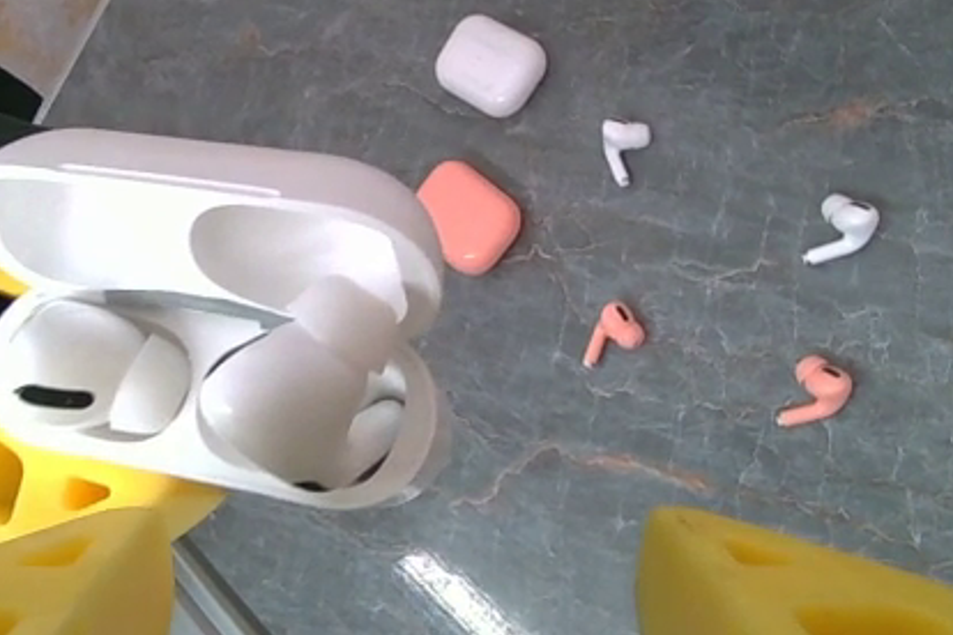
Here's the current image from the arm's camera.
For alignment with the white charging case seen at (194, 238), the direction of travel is left.
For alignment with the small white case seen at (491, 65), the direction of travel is right.
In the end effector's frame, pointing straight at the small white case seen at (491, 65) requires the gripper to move down.
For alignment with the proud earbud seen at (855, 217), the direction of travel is right.
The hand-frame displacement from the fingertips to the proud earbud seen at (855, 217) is 0.180 m right, 0.086 m down and 0.250 m forward.
